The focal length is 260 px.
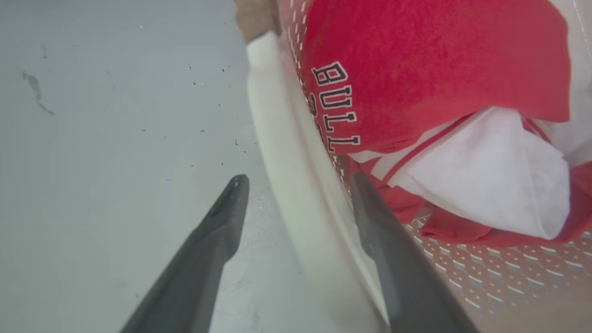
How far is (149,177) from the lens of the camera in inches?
9.87

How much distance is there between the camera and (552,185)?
5.33 inches

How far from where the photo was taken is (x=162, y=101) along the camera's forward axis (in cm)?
24.1

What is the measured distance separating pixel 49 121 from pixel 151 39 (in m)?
0.131

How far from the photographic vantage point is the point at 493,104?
0.129 metres

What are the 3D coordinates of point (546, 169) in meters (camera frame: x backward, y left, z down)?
(-0.135, -0.142, 0.002)

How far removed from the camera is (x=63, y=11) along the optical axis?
235 mm

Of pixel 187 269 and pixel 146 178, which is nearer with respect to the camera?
pixel 187 269

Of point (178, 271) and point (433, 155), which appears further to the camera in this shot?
point (433, 155)

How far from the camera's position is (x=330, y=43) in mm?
149

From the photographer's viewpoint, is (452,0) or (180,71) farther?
(180,71)

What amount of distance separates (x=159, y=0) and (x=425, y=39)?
23.1cm

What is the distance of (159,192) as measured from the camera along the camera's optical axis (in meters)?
0.252

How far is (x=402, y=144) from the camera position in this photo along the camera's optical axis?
0.153 m

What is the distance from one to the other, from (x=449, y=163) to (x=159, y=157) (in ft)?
0.799

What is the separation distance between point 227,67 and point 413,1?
16.2 centimetres

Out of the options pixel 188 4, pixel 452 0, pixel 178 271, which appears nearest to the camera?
pixel 178 271

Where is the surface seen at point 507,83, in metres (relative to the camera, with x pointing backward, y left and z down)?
(-0.126, -0.110, -0.043)

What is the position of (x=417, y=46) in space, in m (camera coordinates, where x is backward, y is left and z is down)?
(-0.130, -0.063, -0.063)

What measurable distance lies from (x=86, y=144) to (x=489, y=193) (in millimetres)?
333

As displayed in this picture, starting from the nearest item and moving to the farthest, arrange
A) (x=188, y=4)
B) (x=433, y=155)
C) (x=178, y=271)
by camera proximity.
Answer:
(x=178, y=271), (x=433, y=155), (x=188, y=4)

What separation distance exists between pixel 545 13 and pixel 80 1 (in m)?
0.354

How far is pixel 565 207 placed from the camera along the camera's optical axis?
0.442 ft
